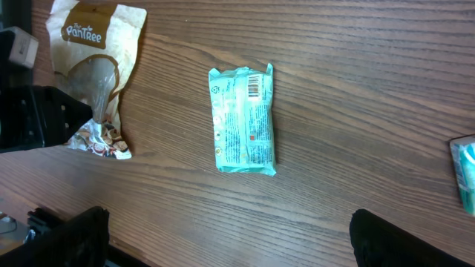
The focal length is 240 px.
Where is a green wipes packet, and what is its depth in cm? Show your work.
Location: (241, 90)
Edges: (240, 68), (243, 172)
Apparent size = √((243 - 240)² + (172 - 68)²) = 104 px
Actual size ≈ 12.5 cm
Distance from the camera = focal length × actual size / apparent size = 240 × 12.5 / 104 = 28.8 cm
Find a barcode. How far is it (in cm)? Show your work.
Location: (253, 80)
Edges: (254, 76), (254, 98)
Apparent size = 98 - 76 = 22 px
Actual size ≈ 2.5 cm
Distance from the camera = focal length × actual size / apparent size = 240 × 2.5 / 22 = 27.3 cm
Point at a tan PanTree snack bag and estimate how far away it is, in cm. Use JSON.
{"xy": [93, 30], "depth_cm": 31.5}
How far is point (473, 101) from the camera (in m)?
0.227
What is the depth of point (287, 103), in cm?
28.4
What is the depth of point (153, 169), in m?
0.366
